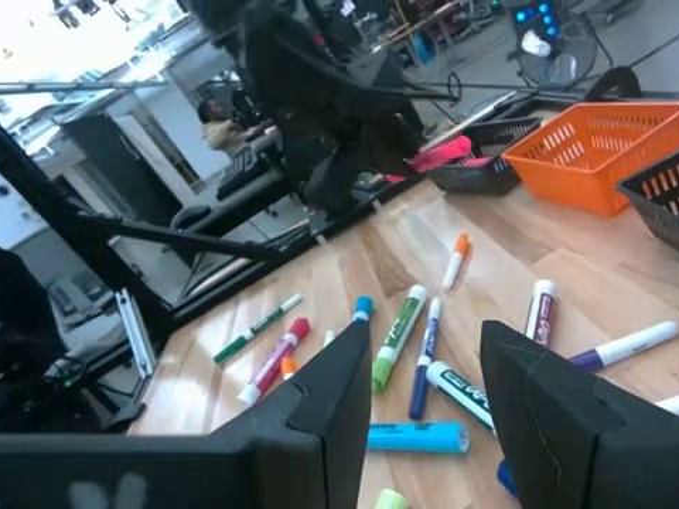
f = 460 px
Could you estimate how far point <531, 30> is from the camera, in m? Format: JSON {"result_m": 3.123}
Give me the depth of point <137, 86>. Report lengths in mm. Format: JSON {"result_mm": 3923}
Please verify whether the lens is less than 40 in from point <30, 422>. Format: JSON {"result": true}
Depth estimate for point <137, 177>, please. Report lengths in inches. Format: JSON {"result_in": 145.4}
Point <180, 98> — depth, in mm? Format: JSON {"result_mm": 4020}
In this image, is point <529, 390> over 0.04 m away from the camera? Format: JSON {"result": true}
